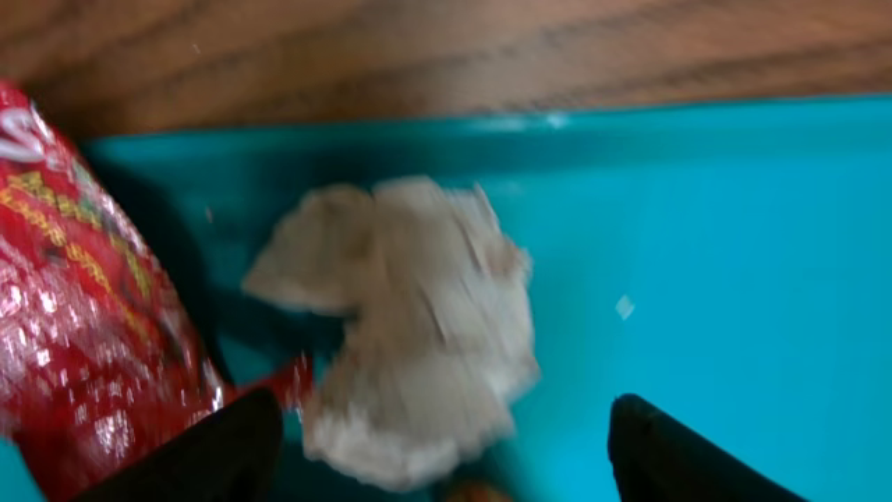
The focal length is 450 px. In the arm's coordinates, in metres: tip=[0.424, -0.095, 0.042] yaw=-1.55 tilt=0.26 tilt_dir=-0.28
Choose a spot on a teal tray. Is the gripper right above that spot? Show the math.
Teal tray: pixel (704, 211)
Going straight down, the gripper lands at: (443, 407)
Error right in the image: about 0.085 m
Error up in the image: about 0.036 m
Image right, in the arm's axes = (cos(yaw), sin(yaw)) = (cos(-1.55), sin(-1.55)) = (0.021, -1.000)
Image up, in the arm's axes = (-sin(yaw), cos(yaw)) = (1.000, 0.021)
Move = error right * image right + error up * image up = 0.085 * (0.021, -1.000) + 0.036 * (1.000, 0.021) = (0.038, -0.084) m
New position = tip + move = (0.424, -0.095) + (0.038, -0.084) = (0.462, -0.179) m
Distance to move = sqrt(0.038^2 + (-0.084)^2) = 0.092 m
Lined up (within 0.02 m)? 0.092 >= 0.02, so no
